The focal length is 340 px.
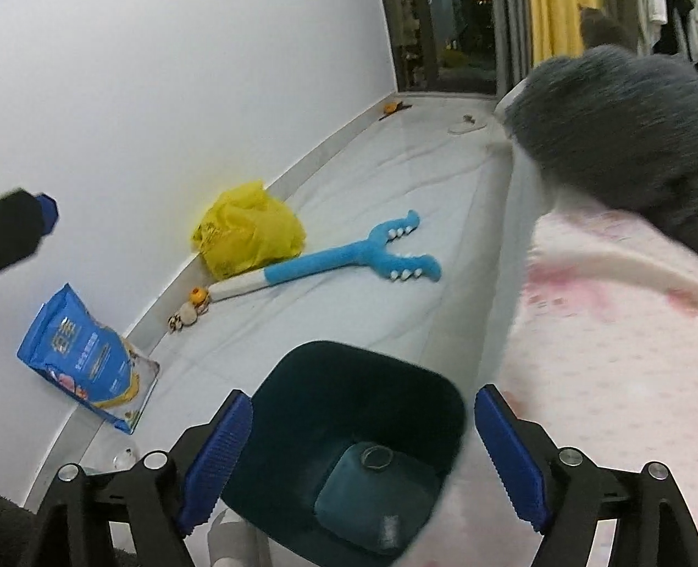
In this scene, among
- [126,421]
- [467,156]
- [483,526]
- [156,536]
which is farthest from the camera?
[467,156]

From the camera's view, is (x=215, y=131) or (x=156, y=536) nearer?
(x=156, y=536)

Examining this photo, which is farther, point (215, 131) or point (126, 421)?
point (215, 131)

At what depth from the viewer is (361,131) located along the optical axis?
1.717 meters

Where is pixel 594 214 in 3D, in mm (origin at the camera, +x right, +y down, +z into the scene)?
(196, -58, 214)

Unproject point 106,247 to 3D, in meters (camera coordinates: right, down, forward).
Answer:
(-0.613, -0.098, 0.691)

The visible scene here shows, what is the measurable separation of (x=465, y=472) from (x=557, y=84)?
0.271m

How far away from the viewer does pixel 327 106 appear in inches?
55.92

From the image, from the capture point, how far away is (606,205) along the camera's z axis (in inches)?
8.40

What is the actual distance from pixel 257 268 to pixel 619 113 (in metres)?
0.902

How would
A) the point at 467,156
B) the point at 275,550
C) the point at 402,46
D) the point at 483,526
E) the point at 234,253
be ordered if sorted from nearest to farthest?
1. the point at 483,526
2. the point at 275,550
3. the point at 234,253
4. the point at 467,156
5. the point at 402,46

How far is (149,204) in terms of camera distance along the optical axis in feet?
2.571

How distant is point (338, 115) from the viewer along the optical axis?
59.72 inches

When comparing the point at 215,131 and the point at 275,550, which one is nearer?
the point at 275,550

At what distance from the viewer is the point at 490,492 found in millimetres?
131

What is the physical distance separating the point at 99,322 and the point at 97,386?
0.508 ft

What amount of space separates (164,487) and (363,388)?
37.1cm

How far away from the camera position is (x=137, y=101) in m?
0.657

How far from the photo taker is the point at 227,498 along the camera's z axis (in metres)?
0.265

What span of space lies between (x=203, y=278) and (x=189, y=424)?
1.525ft

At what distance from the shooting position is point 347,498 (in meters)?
0.483

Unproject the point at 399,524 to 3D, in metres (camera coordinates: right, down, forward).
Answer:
(0.075, 0.376, 0.425)
